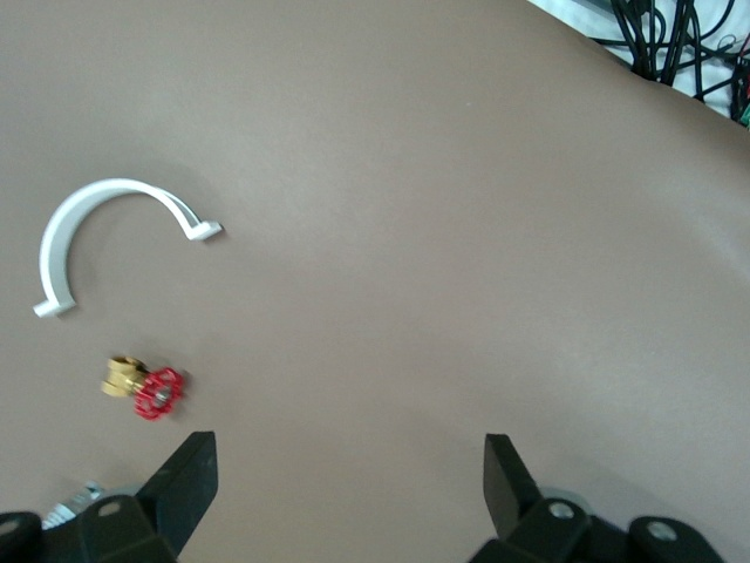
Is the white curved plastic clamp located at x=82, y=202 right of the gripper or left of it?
left
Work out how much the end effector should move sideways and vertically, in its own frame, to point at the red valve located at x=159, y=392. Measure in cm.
left 19.7 centimetres, then down 6.0 centimetres
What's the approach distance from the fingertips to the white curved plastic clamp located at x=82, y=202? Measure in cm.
29.2 centimetres
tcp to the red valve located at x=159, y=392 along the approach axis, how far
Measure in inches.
10.1 inches
